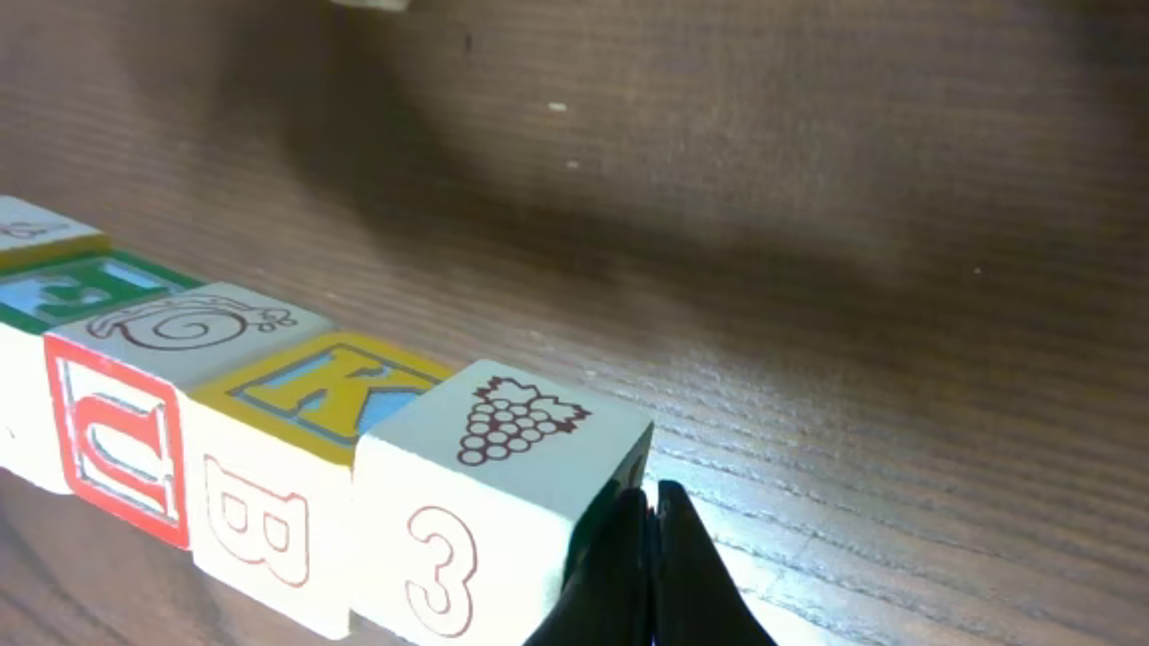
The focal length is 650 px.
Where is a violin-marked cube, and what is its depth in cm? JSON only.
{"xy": [282, 421], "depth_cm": 9.2}
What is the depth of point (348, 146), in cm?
20.3
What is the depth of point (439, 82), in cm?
19.4
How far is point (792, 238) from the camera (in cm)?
16.1
